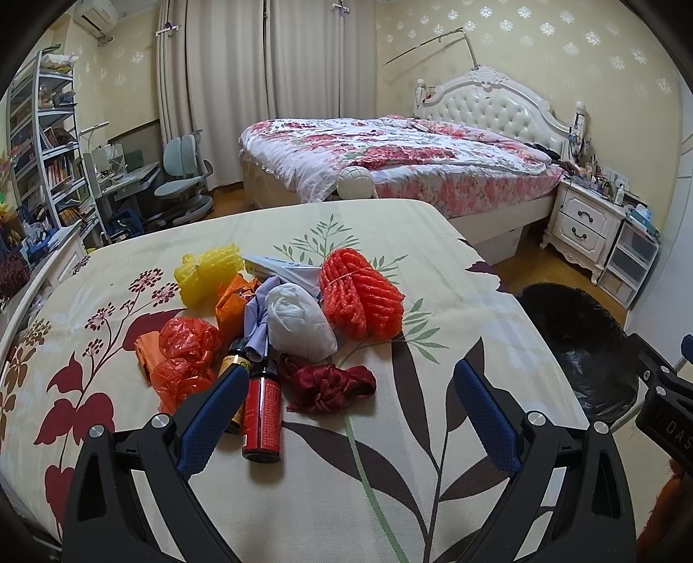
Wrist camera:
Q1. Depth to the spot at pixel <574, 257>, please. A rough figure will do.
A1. 131 cm.

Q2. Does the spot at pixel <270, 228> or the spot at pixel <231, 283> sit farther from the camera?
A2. The spot at pixel <270, 228>.

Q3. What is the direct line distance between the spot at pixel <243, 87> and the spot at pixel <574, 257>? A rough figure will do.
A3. 321 cm.

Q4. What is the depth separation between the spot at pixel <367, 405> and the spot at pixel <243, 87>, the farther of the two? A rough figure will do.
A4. 175 cm.

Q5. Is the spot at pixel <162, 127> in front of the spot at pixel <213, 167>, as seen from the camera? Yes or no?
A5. Yes.

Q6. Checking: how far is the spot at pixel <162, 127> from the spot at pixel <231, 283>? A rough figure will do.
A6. 274 cm.

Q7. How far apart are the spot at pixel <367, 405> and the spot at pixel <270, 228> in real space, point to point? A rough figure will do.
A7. 29 cm.

